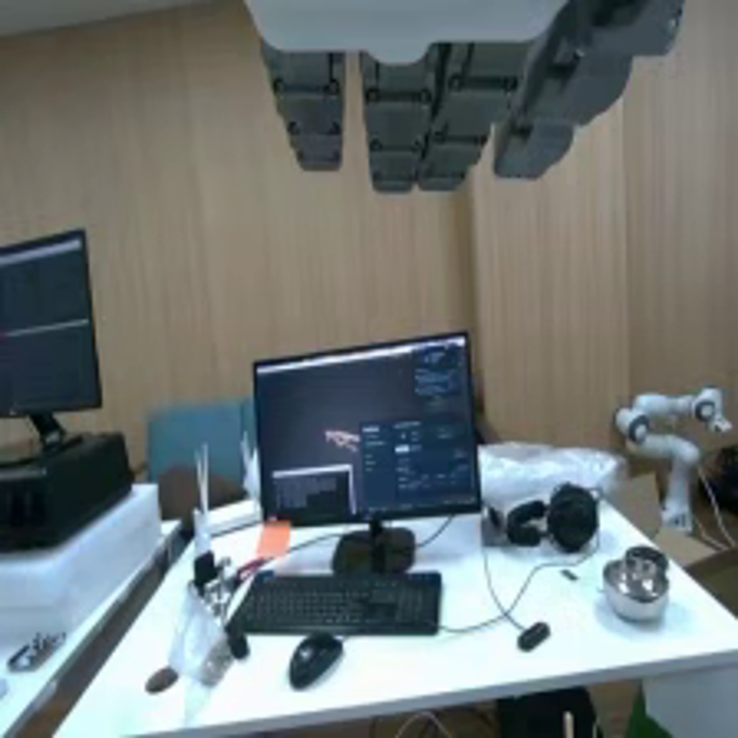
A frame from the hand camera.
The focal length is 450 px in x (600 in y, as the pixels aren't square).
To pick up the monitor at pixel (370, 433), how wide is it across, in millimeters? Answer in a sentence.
The real-world width of the monitor at pixel (370, 433) is close to 525 millimeters.
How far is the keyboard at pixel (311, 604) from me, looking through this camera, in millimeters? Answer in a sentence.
The keyboard at pixel (311, 604) sits 976 millimeters from the camera.
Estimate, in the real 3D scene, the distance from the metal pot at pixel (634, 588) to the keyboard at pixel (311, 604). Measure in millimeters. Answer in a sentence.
Taking depth into account, the metal pot at pixel (634, 588) and the keyboard at pixel (311, 604) are 642 millimeters apart.
